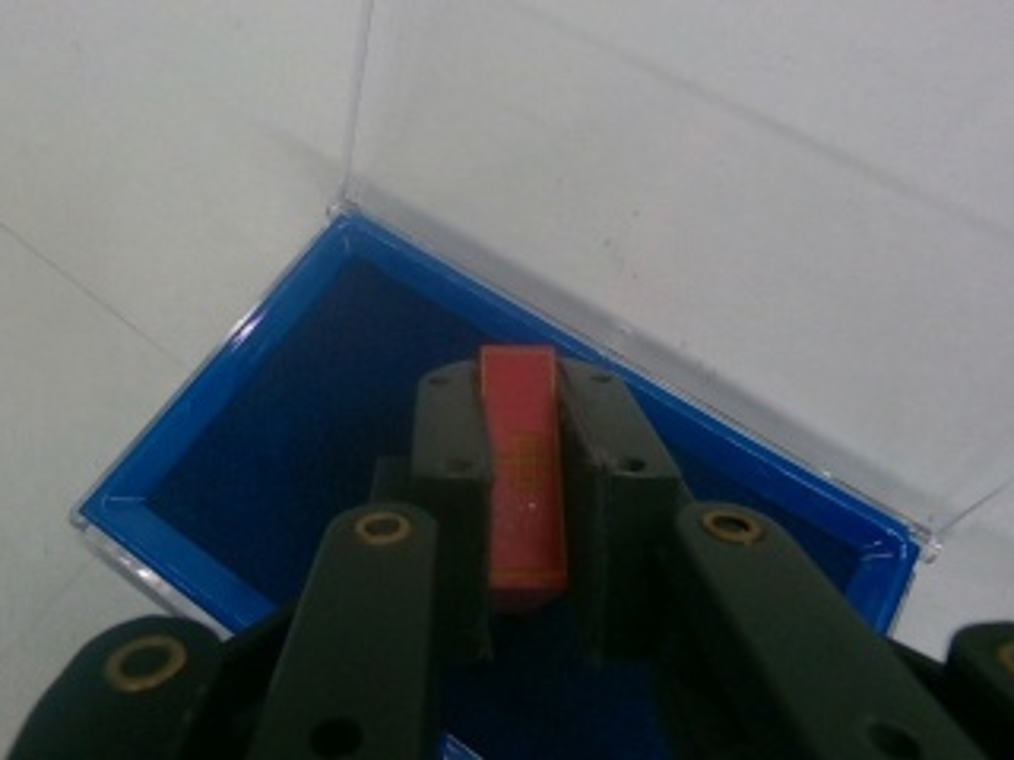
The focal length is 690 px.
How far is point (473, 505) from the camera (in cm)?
7.7
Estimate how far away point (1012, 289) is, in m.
0.166
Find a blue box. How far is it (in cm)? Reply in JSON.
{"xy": [305, 416], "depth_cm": 13.6}
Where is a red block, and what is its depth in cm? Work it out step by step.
Location: (527, 467)
Endpoints: (518, 345), (528, 601)
Span in pixels = sqrt((528 - 518)**2 + (601 - 345)**2) = 256 px
True span ~ 3.7 cm
Distance = focal length * true span / span in pixels = 690 * 3.7 / 256 = 10.0 cm
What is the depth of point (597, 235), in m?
0.171
